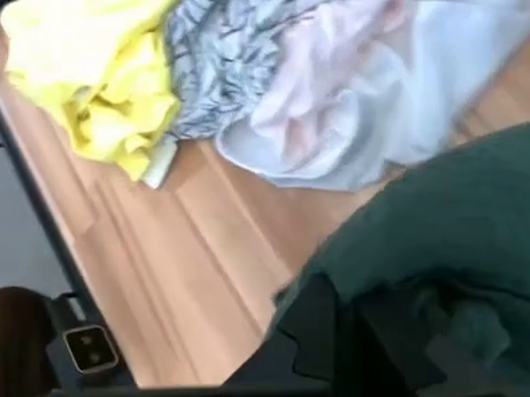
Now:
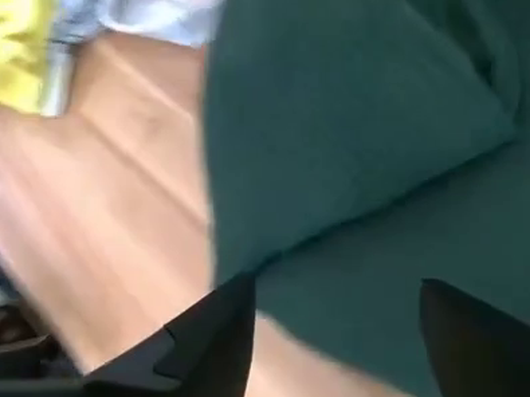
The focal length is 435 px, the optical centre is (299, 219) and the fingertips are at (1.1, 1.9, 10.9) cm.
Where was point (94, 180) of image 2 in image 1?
[175, 251]
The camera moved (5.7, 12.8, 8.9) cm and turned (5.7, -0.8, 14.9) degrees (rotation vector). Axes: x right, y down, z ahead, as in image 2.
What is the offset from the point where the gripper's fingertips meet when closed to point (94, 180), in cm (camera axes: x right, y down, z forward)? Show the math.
In image 1: (175, 251)
Lens distortion: small
With the camera's turn undone = (175, 251) rotated by (-5.7, 0.8, -14.9) degrees = (198, 325)
Parallax in y = 325 - 180 = 145 px
Pixels from centre = 325 - 219 = 106 px
Depth = (focal length · move down - pixels from centre · move ahead) / parallax = (435 · 12.8 - 106 · 8.9) / 145 = (5568 - 943.4) / 145 = 4624.6 / 145 = 31.9 cm
Right of the camera = (x - centre x) · depth / focal length = (94 - 299) · 31.9 / 435 = -15.0 cm
Down from the camera = (y - centre y) · depth / focal length = (180 - 219) · 31.9 / 435 = -2.9 cm
From the fingertips = (right, down, depth) - fingertips = (-15.0, -2.9, 31.9) - (1.1, 1.9, 10.9) = (-16.1, -4.8, 21.0) cm
Is that point where the fingertips would close? no
